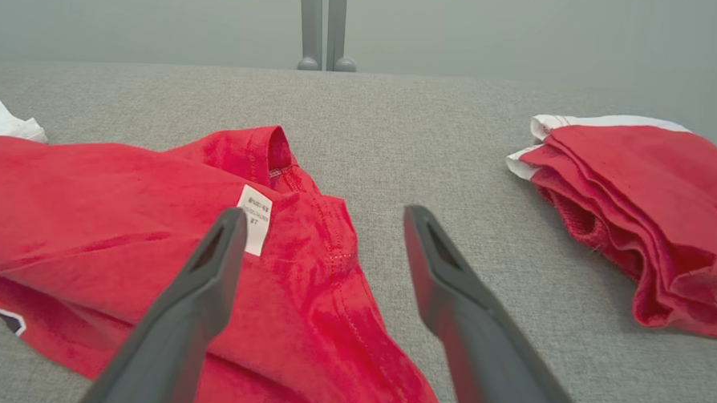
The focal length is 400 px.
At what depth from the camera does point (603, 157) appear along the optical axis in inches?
10.28

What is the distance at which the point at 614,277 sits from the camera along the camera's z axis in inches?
9.83

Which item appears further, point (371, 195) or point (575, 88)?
point (575, 88)

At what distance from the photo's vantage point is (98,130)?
30.1 cm

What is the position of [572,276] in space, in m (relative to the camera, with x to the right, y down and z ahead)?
(0.124, 0.044, 0.247)

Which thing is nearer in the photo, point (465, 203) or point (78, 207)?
point (78, 207)

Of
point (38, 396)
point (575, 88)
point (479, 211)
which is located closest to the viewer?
point (38, 396)

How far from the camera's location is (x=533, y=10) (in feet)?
2.23

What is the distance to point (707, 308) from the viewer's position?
21.9 cm

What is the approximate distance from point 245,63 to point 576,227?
65.0 centimetres

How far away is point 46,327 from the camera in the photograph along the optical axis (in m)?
0.17

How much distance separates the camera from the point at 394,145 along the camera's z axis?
32.1 centimetres

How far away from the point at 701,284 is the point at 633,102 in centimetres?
29.9

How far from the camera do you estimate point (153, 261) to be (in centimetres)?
16.3

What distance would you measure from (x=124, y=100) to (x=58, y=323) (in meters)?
0.24

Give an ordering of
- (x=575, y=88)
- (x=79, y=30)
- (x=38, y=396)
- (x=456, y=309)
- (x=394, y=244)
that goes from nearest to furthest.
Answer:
(x=456, y=309)
(x=38, y=396)
(x=394, y=244)
(x=575, y=88)
(x=79, y=30)

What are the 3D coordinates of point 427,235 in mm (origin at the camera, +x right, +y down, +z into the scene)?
(16, 8, 96)

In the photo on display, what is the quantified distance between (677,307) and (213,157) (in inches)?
10.27

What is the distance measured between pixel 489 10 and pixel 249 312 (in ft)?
2.25

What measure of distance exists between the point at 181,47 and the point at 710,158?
0.75m

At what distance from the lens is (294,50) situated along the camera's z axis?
717mm

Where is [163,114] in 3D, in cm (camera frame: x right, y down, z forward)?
(-17.1, -7.6, 32.6)
